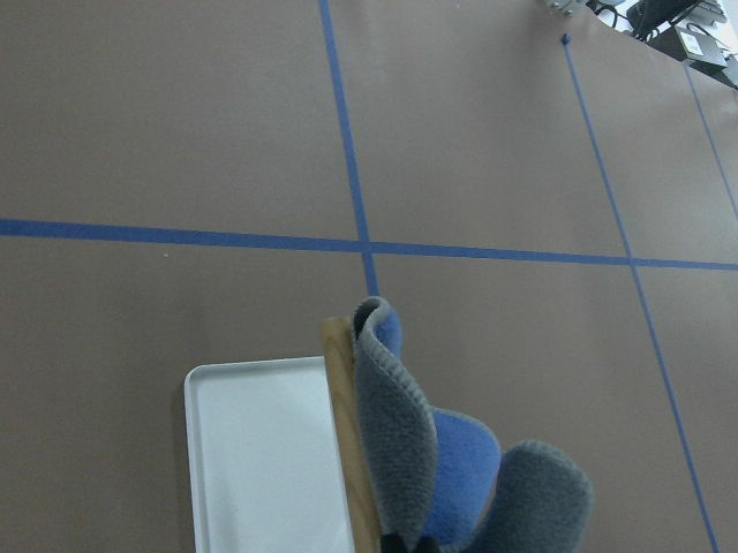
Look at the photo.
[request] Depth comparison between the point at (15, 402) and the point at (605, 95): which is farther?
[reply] The more distant is the point at (605, 95).
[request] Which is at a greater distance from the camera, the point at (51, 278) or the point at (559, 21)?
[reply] The farther one is the point at (559, 21).
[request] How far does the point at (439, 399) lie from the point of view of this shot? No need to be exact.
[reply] Close to 435mm.
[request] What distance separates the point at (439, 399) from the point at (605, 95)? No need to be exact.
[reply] About 568mm.
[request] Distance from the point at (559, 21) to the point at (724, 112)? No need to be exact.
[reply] Estimated: 514mm.
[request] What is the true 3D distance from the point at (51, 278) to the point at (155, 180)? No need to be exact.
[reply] About 91mm apart.
